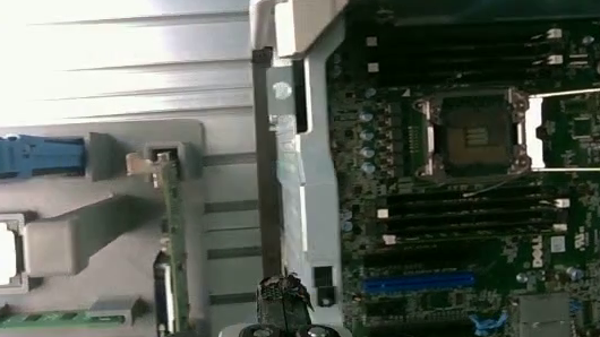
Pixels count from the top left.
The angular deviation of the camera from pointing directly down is 7 degrees.
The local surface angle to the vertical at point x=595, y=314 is 87 degrees.
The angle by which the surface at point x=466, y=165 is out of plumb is 88 degrees.
